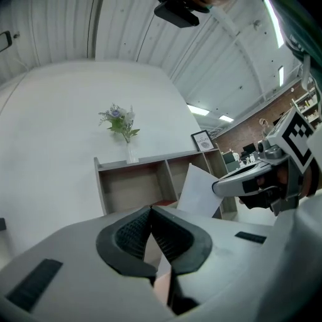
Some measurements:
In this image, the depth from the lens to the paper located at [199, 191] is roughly 17 cm.
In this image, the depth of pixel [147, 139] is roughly 57 cm.
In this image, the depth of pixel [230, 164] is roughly 224 cm.
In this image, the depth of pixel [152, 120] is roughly 63 cm.
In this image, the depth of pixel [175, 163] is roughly 61 cm.
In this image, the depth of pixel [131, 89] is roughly 65 cm.
